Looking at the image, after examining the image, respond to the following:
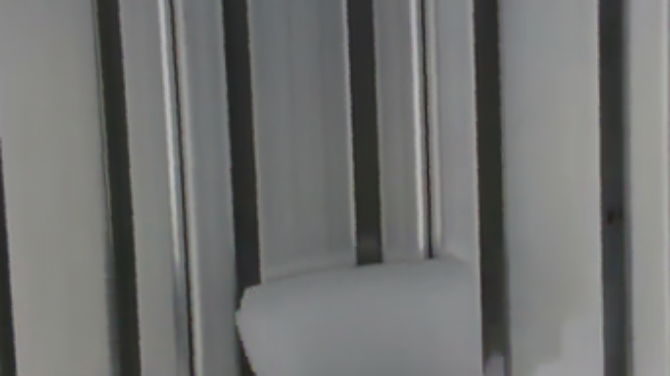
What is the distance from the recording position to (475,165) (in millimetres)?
283

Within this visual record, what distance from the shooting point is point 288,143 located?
0.933 feet

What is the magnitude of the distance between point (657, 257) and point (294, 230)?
11.8 cm

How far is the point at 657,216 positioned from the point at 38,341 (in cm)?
20.5

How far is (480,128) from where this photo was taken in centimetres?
28.2

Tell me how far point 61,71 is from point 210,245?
72 mm

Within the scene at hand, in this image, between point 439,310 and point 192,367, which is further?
point 192,367

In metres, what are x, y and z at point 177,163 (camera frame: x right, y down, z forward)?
(-0.050, -0.008, 0.287)

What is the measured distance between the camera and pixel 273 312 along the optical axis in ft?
0.864

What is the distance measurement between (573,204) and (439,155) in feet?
0.151

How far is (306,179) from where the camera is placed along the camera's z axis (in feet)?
0.936

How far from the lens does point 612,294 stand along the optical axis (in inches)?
11.21

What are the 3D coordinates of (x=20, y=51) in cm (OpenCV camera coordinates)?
(-9.9, -4.3, 28.5)

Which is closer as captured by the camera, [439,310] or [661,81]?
[439,310]

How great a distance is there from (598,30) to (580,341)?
10.1 centimetres

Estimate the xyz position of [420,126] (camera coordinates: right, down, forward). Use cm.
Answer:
(2.7, -2.0, 28.2)

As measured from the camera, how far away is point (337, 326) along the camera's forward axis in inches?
9.88

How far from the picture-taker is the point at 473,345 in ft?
0.826

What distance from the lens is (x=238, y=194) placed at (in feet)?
0.941

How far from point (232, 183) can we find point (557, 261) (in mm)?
108
